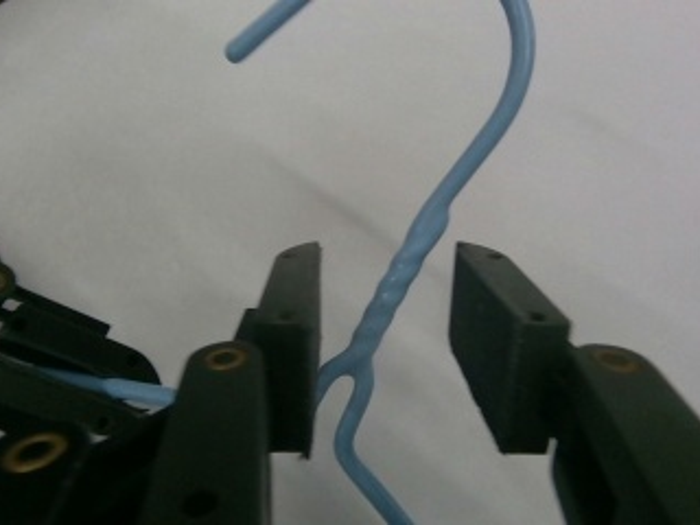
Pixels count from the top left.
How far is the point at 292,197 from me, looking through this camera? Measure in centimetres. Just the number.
18
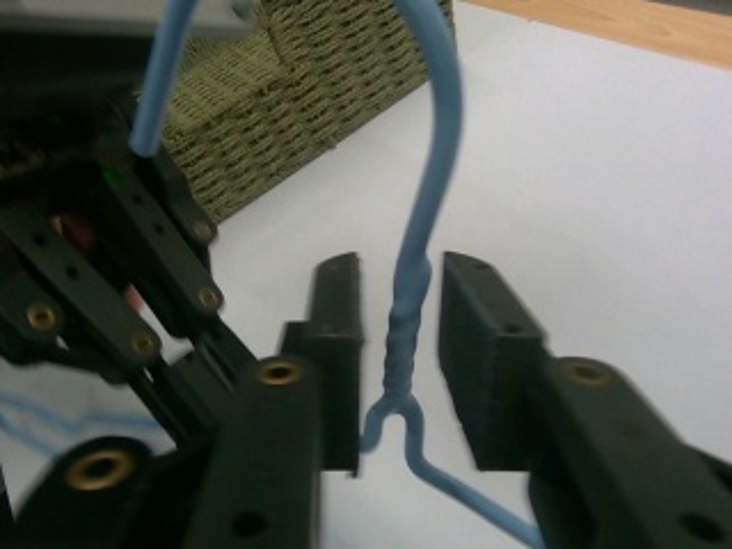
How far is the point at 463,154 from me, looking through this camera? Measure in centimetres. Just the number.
34
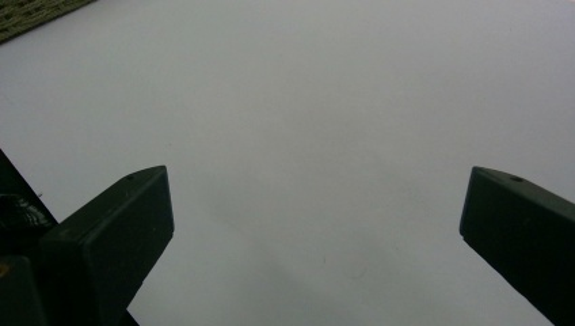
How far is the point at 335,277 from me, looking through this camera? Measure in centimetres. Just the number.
18
